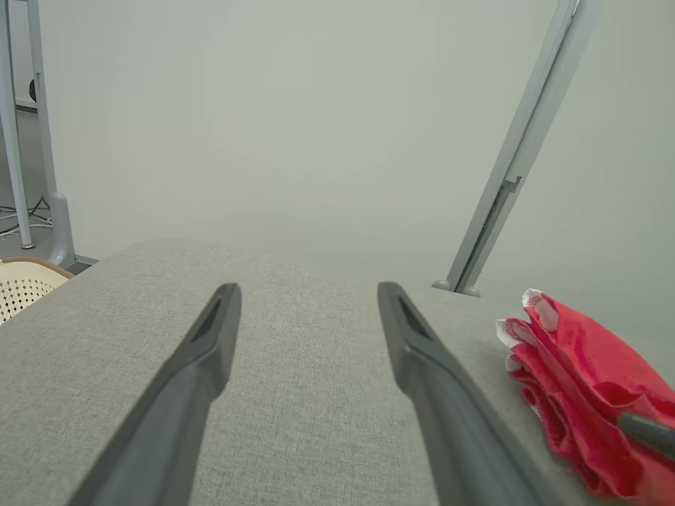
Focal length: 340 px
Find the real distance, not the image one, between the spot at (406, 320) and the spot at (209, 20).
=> Approx. 768 millimetres.
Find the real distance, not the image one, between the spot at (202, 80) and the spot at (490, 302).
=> Approx. 671 millimetres.
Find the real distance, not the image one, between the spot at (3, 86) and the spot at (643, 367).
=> Approx. 1298 millimetres.
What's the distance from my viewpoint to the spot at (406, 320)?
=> Approx. 88 millimetres.
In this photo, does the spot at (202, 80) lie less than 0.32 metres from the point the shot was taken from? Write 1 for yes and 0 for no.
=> 0
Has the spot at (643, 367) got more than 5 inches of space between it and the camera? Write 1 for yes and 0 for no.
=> 1
